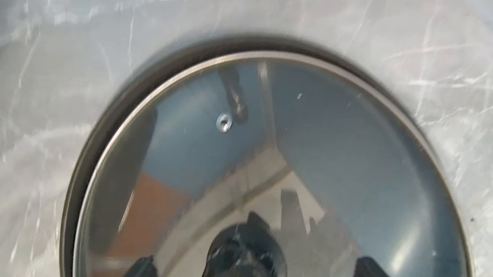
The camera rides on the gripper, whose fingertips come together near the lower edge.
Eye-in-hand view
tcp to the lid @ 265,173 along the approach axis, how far Approx. 0.10 meters
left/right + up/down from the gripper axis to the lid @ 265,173 0.01 meters right / 0.04 meters down
